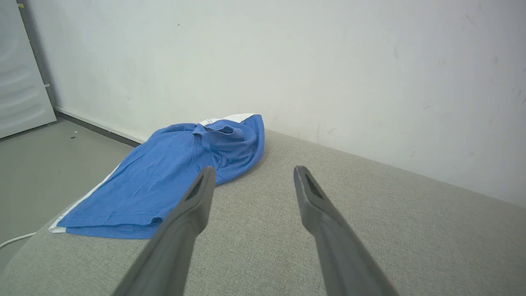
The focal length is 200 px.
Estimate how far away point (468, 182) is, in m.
0.525
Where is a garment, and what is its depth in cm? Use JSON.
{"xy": [121, 211], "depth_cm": 25.4}
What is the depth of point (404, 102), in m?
0.513
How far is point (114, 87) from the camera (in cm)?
93.3
